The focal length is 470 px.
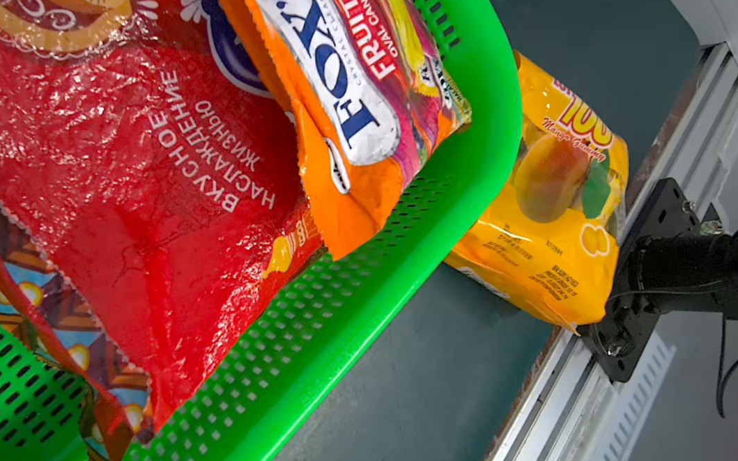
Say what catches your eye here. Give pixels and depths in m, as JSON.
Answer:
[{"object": "orange bag", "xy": [333, 86], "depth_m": 0.198}, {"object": "red bags", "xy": [71, 150], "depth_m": 0.154}]

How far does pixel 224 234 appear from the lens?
0.182m

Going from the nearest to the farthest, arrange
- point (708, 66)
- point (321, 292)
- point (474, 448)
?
point (321, 292)
point (474, 448)
point (708, 66)

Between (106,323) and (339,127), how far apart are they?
0.115m

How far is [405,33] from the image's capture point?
24.3cm

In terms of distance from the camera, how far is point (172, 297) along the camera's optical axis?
0.165 metres

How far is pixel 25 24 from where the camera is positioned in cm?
14.1

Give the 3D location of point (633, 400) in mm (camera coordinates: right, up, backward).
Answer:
(236, -149, -489)

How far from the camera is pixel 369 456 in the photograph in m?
0.324

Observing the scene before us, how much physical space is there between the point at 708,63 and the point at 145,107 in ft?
2.161

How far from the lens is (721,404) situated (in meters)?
0.560

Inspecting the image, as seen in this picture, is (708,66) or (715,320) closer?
(715,320)

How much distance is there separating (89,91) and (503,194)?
25.2 cm

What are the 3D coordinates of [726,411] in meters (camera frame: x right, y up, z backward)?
(0.365, -0.181, -0.577)

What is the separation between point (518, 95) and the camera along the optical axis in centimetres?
28.8

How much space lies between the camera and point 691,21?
0.624 m

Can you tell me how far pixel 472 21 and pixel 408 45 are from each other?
5.6cm

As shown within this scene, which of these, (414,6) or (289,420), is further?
(414,6)
